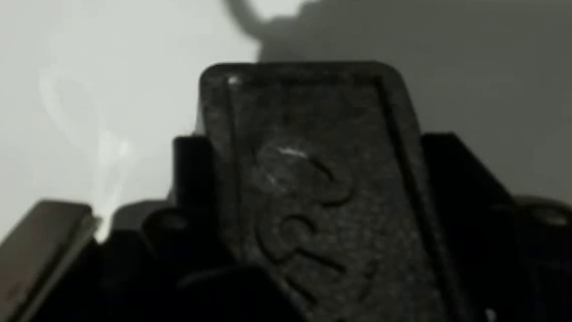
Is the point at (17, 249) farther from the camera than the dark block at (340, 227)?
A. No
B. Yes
A
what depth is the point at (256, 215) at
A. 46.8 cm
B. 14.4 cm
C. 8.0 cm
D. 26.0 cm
B
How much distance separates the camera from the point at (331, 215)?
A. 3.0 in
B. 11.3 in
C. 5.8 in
C
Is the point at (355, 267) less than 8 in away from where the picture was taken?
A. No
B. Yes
B
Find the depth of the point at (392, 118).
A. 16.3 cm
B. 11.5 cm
A
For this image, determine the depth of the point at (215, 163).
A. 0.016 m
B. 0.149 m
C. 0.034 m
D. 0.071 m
B
